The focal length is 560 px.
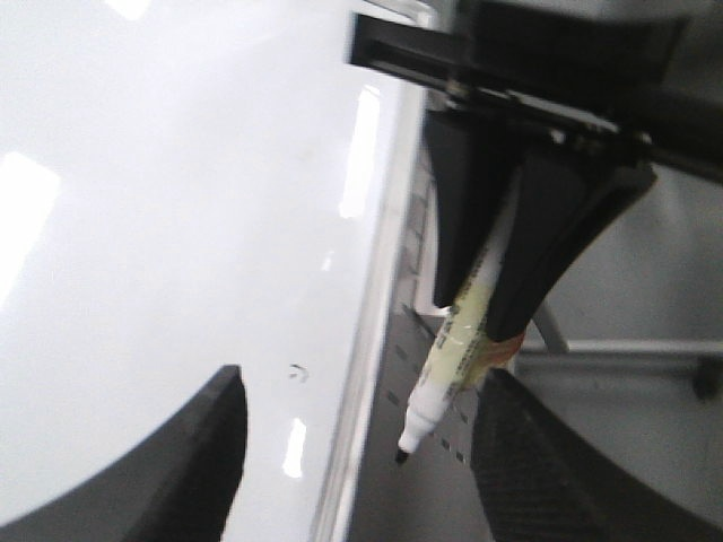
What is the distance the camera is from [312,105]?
42.0cm

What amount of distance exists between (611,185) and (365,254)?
0.23 m

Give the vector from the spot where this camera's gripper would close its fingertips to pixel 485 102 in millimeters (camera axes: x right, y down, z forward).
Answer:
(38, -78, 54)

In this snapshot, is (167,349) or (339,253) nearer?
(167,349)

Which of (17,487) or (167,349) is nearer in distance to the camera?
(17,487)

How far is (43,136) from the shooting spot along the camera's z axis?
0.35 metres

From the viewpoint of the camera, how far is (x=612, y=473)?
0.254 ft

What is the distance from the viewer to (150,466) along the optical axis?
7.4cm

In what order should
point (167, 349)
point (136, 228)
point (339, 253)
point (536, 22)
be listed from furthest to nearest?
point (339, 253)
point (136, 228)
point (167, 349)
point (536, 22)

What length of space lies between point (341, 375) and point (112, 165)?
0.20 metres

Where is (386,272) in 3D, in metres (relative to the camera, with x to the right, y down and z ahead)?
(0.016, 0.016, 0.369)

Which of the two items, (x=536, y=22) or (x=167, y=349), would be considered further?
(x=167, y=349)

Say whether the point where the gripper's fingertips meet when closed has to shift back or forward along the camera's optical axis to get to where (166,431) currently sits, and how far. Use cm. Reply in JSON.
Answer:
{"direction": "back", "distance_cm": 3.3}

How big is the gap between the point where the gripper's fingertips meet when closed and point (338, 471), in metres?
0.21

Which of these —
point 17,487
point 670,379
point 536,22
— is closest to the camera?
point 536,22

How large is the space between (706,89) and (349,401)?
24.1cm

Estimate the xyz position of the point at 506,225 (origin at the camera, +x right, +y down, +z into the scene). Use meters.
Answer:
(0.052, -0.008, 0.199)

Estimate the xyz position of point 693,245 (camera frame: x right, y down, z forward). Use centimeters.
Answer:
(71.8, -0.7, 122.0)

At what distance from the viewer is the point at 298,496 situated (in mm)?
301

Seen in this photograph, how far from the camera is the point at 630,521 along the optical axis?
6.6 cm

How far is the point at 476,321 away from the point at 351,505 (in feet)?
0.51

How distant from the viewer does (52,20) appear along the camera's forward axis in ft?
1.26

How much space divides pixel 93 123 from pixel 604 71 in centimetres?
32.1

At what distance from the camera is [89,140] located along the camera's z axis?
35.6 centimetres

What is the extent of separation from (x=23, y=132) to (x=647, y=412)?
1.12 metres

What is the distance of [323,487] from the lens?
0.31 meters

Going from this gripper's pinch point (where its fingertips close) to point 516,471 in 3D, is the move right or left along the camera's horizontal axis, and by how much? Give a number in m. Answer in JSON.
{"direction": "right", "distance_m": 0.027}
